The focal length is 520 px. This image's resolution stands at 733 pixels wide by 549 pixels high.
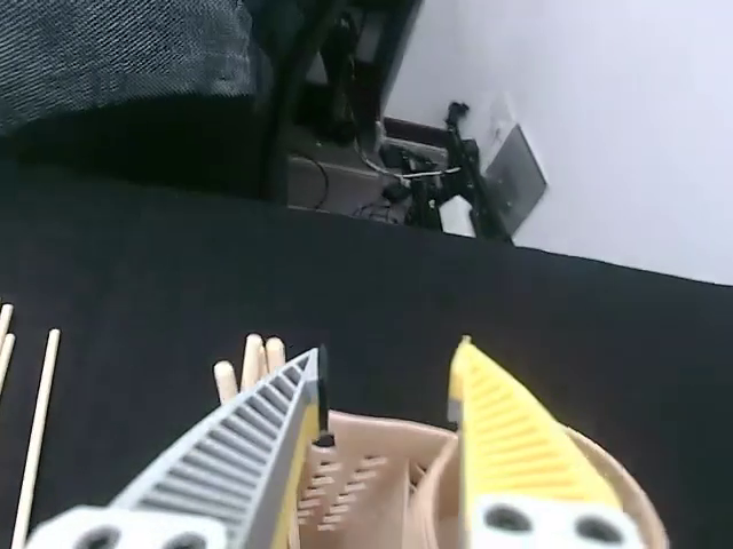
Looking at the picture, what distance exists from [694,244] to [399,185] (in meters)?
1.230

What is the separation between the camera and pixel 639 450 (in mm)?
432

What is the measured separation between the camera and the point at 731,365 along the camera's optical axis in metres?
0.532

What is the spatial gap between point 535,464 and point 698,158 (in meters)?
1.024

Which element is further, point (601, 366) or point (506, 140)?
point (506, 140)

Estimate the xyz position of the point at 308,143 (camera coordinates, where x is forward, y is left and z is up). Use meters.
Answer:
(2.072, 0.181, 0.497)

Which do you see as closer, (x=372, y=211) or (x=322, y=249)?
(x=322, y=249)

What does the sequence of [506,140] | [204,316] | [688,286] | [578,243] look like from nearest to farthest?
1. [204,316]
2. [688,286]
3. [578,243]
4. [506,140]

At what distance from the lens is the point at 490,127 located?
1.822 m

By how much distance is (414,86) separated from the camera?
6.805 ft

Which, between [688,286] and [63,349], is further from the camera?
[688,286]

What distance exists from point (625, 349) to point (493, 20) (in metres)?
1.618

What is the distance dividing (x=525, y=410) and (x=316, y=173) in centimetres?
191.1

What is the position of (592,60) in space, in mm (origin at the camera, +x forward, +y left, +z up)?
(1246, -568, 496)

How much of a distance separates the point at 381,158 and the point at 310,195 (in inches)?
15.94

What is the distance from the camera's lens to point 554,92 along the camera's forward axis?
4.620 ft

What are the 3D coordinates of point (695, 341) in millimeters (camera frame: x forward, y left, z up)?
(542, -354, -76)

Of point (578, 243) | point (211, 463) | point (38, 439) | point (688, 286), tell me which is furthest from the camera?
point (578, 243)

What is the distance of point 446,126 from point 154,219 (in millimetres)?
1869

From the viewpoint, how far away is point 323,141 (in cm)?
210.9

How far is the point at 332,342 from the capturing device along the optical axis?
416 millimetres

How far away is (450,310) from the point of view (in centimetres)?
47.6

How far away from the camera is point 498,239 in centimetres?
162.6
